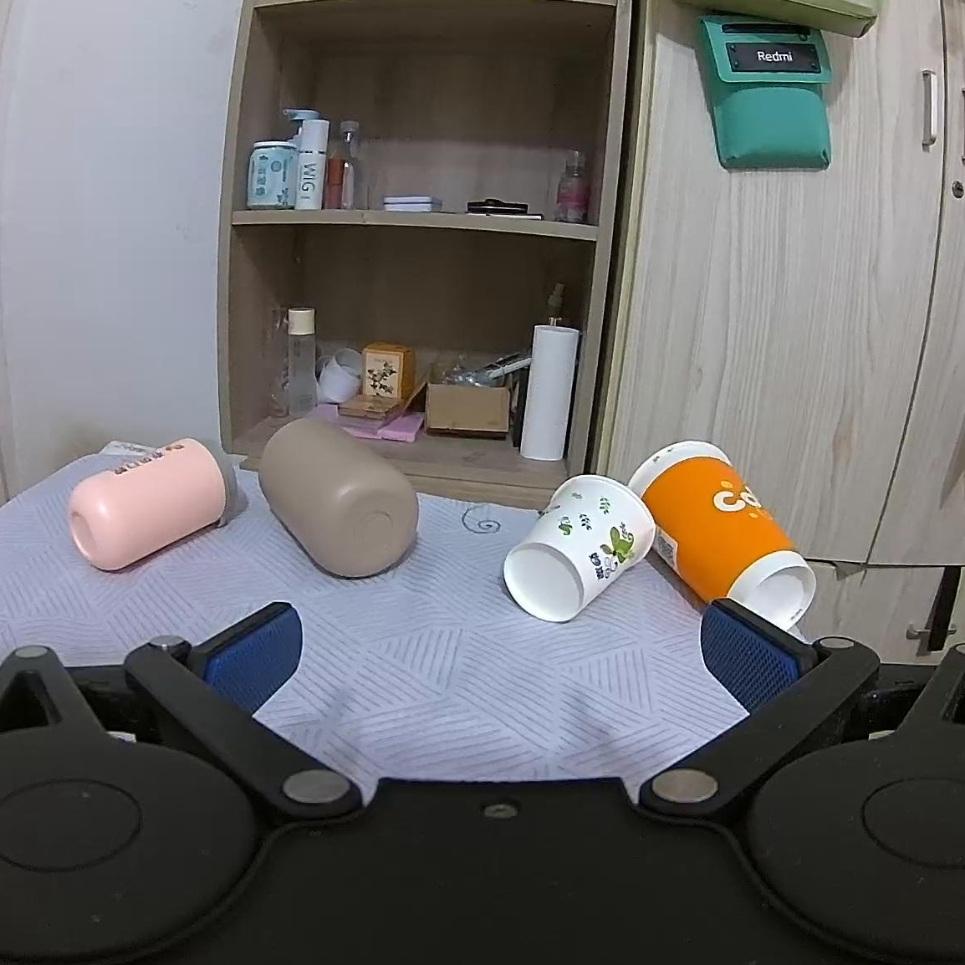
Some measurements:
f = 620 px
**An arrow drawn on the photo from the teal pouch to the white patterned paper cup seen at (596, 529) points which way horizontally, right or left?**
left

**If the white patterned paper cup seen at (596, 529) and the teal pouch were packed in a box in reverse order from how the photo shows them, which side would the white patterned paper cup seen at (596, 529) be on, right or left?**
right

**Would turning the camera to the right make the orange cup seen at (717, 537) drift toward the edge of the frame?**
no

